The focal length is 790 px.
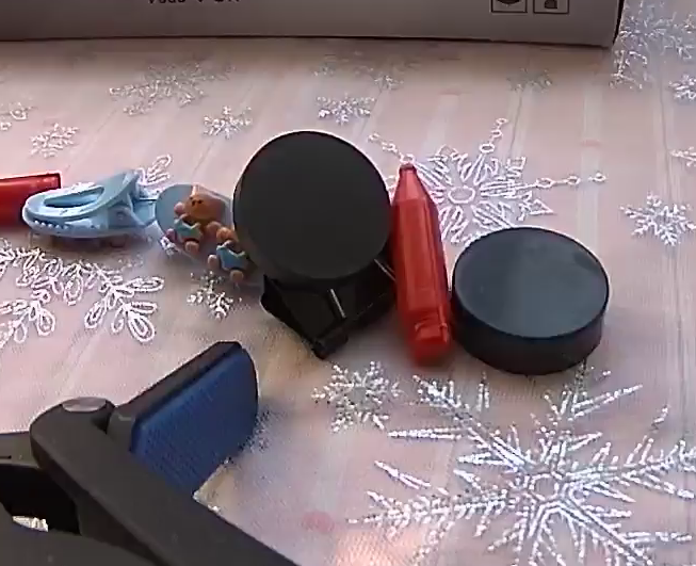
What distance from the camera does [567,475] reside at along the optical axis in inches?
5.52

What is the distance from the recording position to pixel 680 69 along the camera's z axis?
237 mm

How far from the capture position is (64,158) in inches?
9.35

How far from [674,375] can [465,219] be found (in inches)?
2.63

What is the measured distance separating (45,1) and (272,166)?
0.597 ft

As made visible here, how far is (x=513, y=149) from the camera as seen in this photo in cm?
21.4

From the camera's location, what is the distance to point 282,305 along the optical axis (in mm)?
172

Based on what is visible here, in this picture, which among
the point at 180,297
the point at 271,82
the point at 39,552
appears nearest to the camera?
the point at 39,552

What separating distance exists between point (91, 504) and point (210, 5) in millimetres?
229

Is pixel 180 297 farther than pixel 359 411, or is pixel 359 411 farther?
pixel 180 297

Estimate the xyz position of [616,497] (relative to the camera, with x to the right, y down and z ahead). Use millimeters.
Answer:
(47, 40, 135)

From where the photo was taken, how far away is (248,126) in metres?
0.236

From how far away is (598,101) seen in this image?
22.7cm

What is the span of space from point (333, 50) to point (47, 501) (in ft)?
0.676

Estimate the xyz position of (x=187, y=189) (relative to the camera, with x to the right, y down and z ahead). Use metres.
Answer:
(-0.040, -0.022, 0.193)

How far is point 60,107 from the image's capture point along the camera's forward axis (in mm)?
261

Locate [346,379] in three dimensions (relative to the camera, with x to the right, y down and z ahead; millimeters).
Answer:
(-1, 20, 163)

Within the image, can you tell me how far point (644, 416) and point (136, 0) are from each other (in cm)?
23.0

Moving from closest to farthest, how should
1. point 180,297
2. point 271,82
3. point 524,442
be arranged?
point 524,442
point 180,297
point 271,82

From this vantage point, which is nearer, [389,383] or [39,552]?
[39,552]

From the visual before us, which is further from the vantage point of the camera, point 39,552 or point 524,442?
point 524,442

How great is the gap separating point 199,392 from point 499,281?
0.070 meters

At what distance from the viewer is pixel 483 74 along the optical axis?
0.805 feet
